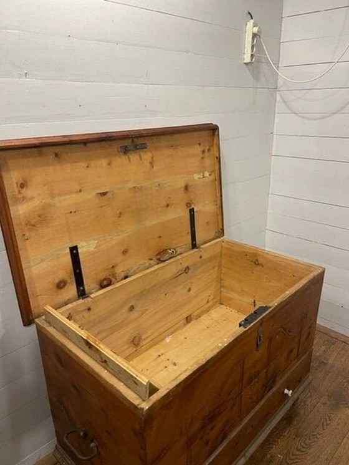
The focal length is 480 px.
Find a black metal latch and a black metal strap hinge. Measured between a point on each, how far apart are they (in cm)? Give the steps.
Black metal latch: pixel (253, 316), depth ≈ 173.5 cm
Black metal strap hinge: pixel (77, 272), depth ≈ 181.1 cm
Gap across the image ≈ 67.7 cm
Depth gap = 181.1 - 173.5 = 7.6 cm
Total distance = sqrt(gap across the image^2 + depth gap^2) = sqrt(67.7^2 + 7.6^2) = 68.1 cm
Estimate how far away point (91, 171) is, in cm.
178.9
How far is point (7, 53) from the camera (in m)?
1.54
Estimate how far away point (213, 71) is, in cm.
217.7
